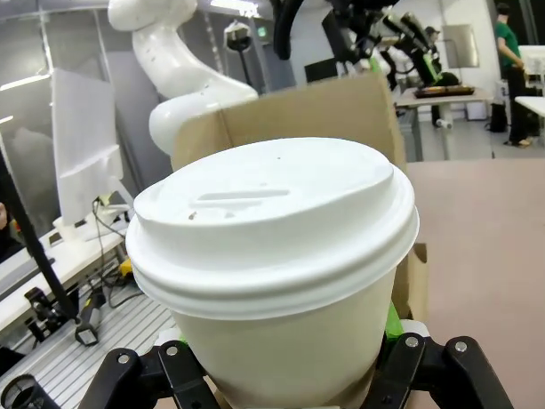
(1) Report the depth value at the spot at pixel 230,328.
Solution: 2.8 inches
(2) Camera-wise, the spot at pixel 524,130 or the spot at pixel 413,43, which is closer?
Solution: the spot at pixel 413,43
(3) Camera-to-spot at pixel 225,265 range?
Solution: 2.6 inches
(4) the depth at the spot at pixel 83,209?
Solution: 27.1 inches
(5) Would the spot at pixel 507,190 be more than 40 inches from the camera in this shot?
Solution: no
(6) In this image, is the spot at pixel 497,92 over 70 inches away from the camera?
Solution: yes
